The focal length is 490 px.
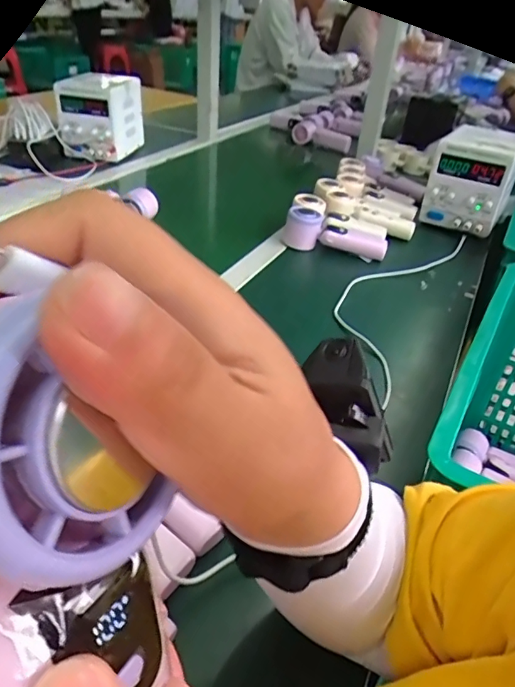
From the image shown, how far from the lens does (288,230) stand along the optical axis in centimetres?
81.8

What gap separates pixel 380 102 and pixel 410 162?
171 mm

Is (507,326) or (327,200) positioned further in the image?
(327,200)

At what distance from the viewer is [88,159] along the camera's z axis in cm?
111.3

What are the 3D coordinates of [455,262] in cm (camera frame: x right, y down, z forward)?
(32.5, -13.3, 80.4)

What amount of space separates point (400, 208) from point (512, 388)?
380 millimetres

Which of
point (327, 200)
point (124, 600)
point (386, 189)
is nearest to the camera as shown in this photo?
point (124, 600)

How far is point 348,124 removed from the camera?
5.547 ft

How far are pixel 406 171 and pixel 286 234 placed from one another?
63.0 centimetres

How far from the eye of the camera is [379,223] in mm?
872

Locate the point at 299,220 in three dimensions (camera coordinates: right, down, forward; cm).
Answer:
(6.9, -19.9, 79.6)

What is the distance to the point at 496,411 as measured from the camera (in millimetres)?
844

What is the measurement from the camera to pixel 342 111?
177.5 centimetres

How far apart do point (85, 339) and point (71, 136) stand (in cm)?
117.7

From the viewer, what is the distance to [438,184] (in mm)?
919

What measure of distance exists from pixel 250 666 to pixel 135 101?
1177 millimetres

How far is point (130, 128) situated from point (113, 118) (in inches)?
2.62

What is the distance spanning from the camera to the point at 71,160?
3.754 feet

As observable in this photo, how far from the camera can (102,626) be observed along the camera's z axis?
0.366 ft

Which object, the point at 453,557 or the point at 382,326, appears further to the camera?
the point at 382,326

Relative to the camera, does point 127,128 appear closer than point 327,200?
No

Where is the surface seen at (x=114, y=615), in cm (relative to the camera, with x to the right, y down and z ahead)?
(-3.3, 6.4, 11.5)

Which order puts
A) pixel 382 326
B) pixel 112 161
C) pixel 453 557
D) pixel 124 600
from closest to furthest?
pixel 124 600 < pixel 453 557 < pixel 382 326 < pixel 112 161
